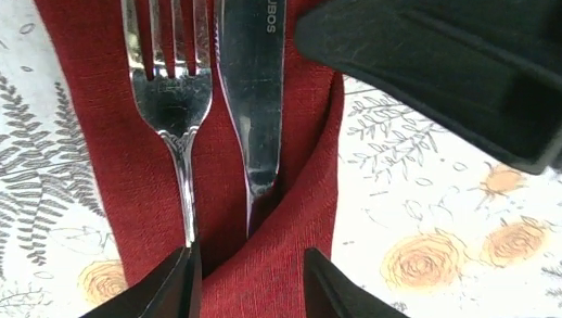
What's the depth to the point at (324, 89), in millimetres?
Around 167 mm.
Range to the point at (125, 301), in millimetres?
Around 92 mm.
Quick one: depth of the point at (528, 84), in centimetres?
Around 11.4 cm.
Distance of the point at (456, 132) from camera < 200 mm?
Yes.
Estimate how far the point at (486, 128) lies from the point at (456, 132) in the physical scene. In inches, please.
Around 0.3 in.
